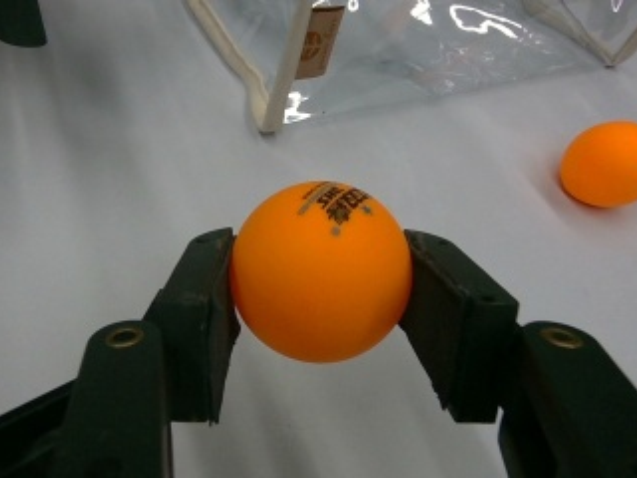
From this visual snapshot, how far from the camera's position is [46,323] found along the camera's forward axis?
0.144 metres

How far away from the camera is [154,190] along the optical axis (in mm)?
181

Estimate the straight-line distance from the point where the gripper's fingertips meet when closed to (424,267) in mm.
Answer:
38

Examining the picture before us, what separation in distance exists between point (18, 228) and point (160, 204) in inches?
2.16

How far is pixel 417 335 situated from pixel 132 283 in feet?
0.378

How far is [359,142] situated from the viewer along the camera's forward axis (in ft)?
0.720

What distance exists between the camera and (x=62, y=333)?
144 millimetres

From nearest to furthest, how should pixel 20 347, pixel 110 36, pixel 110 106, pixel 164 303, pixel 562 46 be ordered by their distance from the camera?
pixel 164 303 < pixel 20 347 < pixel 110 106 < pixel 110 36 < pixel 562 46

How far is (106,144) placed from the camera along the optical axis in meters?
0.189

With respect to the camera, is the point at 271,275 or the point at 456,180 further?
the point at 456,180

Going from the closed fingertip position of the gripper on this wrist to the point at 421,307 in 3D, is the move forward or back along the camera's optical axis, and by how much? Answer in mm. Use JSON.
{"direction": "back", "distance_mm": 29}

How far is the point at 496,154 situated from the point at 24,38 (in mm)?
214

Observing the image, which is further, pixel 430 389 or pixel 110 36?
pixel 110 36

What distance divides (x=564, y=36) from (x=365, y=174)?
0.674 ft

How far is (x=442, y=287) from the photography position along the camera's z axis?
0.244 ft

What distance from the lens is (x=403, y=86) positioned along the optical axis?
0.816 ft

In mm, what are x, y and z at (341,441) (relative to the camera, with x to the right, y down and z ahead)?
(7, 68, 146)

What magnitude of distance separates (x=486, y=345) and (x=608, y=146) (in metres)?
0.182

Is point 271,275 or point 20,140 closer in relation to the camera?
point 271,275

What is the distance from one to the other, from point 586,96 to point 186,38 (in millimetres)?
241

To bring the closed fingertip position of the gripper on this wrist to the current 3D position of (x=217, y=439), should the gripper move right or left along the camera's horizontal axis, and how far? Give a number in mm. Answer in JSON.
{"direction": "left", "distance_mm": 32}

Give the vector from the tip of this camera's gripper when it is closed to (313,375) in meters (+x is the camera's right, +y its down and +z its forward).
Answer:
(-0.001, 0.043, 0.043)

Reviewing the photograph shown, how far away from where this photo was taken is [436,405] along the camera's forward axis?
15.9 cm

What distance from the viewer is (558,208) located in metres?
0.222

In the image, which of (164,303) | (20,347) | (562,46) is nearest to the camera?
(164,303)

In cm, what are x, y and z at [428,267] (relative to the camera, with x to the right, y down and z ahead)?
(2.0, 0.5, 7.9)

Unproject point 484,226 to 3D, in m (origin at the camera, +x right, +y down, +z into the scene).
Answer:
(0.076, -0.006, 0.207)
